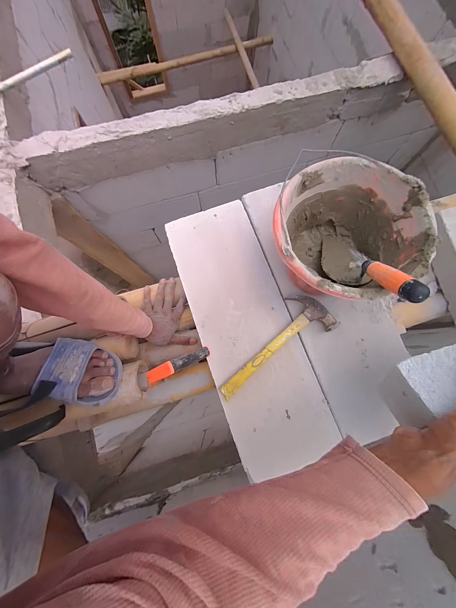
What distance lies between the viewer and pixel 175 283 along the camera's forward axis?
0.571m

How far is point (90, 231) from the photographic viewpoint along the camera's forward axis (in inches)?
43.20

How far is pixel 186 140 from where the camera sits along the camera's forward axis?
2.762 feet

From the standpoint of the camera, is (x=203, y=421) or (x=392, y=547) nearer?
(x=392, y=547)

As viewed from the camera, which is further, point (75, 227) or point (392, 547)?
point (75, 227)

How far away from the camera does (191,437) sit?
870 millimetres

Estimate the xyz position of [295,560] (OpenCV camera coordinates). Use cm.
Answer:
(5.7, 21.7, 18.8)

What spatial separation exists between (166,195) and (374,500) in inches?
46.23

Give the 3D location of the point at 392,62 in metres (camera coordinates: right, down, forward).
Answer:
(0.646, -0.952, 0.874)

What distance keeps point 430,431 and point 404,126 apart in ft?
4.966

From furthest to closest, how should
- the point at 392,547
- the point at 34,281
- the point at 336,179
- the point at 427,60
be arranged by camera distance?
the point at 427,60
the point at 336,179
the point at 392,547
the point at 34,281

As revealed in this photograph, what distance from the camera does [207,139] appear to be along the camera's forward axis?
33.76 inches

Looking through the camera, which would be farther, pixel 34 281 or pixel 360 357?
pixel 360 357

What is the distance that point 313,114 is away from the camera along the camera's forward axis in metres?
0.898

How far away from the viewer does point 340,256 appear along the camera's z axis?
45.3 centimetres

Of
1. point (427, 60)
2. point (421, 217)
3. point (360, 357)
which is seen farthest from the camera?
point (427, 60)

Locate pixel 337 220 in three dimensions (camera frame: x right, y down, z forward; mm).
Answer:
(237, -181, 480)

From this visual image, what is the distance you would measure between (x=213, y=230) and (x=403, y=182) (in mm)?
362

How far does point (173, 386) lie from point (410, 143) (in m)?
1.729

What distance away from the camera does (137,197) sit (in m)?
1.011

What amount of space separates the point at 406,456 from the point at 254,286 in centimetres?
36.1

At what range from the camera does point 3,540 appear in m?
0.264

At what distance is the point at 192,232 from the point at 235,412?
407mm
